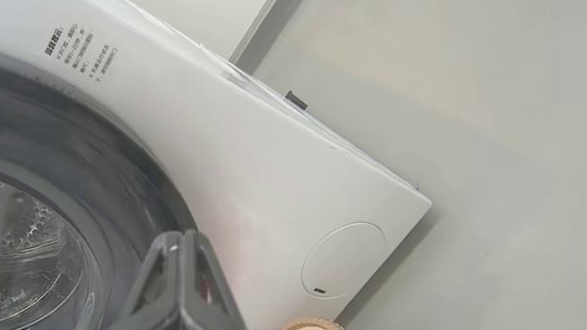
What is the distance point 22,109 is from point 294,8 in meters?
0.894

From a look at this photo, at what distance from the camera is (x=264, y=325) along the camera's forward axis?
1.726 ft

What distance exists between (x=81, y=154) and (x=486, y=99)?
0.498 meters

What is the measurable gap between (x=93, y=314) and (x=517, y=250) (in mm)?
444

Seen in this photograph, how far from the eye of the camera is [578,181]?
0.501 m

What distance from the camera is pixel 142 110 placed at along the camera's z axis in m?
0.368

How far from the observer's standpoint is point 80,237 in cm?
39.2

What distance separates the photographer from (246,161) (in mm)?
433

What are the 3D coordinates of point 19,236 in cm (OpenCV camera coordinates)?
(-26.6, 6.6, 39.6)

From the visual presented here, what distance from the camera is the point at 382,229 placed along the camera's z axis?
55.0cm

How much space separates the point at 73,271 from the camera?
0.419 meters

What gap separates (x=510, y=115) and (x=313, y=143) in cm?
26.7

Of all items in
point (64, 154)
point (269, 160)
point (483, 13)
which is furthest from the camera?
point (483, 13)

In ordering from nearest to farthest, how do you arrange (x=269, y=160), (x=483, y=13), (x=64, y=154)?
1. (x=64, y=154)
2. (x=269, y=160)
3. (x=483, y=13)

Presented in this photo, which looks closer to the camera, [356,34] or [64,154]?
[64,154]

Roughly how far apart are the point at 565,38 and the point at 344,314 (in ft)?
1.353

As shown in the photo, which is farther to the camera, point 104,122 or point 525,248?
point 525,248

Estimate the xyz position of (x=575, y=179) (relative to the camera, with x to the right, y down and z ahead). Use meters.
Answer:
(0.274, 0.018, 0.503)

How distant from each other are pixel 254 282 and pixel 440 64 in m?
0.425

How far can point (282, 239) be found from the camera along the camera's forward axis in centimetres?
48.9

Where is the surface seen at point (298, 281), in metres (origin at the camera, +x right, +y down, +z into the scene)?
(0.007, 0.135, 0.523)

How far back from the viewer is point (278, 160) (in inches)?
17.68

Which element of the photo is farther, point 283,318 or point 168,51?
point 283,318
